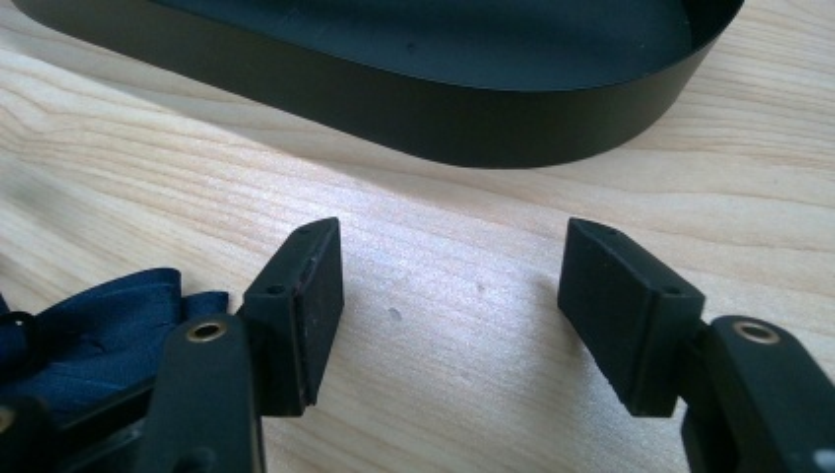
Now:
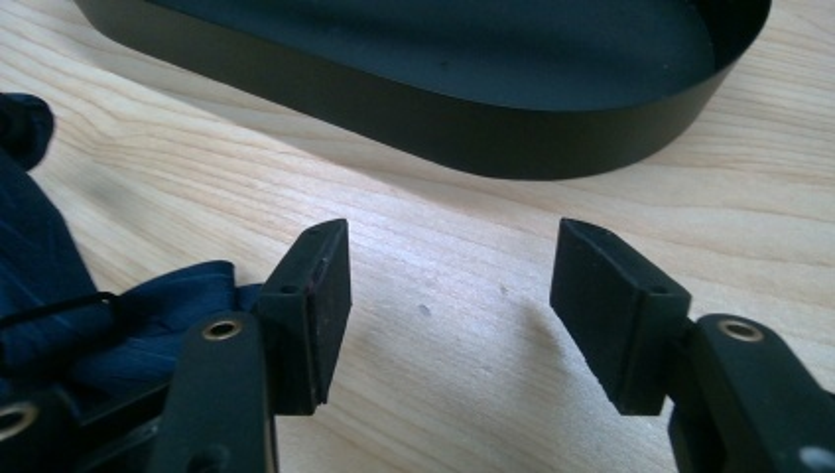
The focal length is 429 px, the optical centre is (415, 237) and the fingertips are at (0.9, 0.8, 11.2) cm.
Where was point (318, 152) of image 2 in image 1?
[275, 144]
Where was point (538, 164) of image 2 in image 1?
[514, 151]
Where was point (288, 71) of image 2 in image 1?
[238, 55]
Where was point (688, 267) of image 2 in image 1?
[674, 256]
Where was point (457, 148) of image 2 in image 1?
[427, 136]
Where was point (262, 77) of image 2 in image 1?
[211, 63]
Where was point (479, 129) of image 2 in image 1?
[450, 113]
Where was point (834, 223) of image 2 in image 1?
[817, 205]
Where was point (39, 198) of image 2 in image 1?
out of view
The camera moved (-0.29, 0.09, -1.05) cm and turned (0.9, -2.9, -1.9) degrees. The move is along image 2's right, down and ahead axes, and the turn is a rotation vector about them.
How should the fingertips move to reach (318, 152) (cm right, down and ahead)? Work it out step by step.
Same point in image 1: (275, 144)
Lens distortion: small
Without the rotation = (275, 144) rotated by (-0.9, 2.9, 1.9) degrees = (302, 148)
Shift in x = 302 − 318 = -16 px
Pixels from centre = 302 − 415 = -113 px
Depth = (focal length × move right − pixels from centre × move ahead) / shift = (429 × (-0.29) − (-113) × (-1.05)) / (-16) = (-124.41 − 118.65) / (-16) = -243.06 / (-16) = 15.2 cm
Right of the camera = (x − centre x) × depth / focal length = (318 − 415) × 15.2 / 429 = -3.4 cm
Down from the camera = (y − centre y) × depth / focal length = (152 − 237) × 15.2 / 429 = -3.0 cm
From the fingertips = (right, down, depth) − fingertips = (-3.4, -3.0, 15.2) − (0.9, 0.8, 11.2) = (-4.3, -3.8, 4.0) cm
Between the fingers? no
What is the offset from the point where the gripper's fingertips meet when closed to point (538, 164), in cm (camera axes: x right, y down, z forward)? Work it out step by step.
Same point in image 1: (514, 151)
Lens distortion: small
Without the rotation = (514, 151) rotated by (-0.9, 2.9, 1.9) degrees = (540, 161)
Shift in y = 161 − 164 = -3 px, too small to triangulate
Depth ≈ 12.9 cm
Right of the camera = (x − centre x) × depth / focal length = (538 − 415) × 12.9 / 429 = 3.7 cm
Down from the camera = (y − centre y) × depth / focal length = (164 − 237) × 12.9 / 429 = -2.2 cm
From the fingertips = (right, down, depth) − fingertips = (3.7, -2.2, 12.9) − (0.9, 0.8, 11.2) = (2.8, -3.0, 1.7) cm
Between the fingers? no
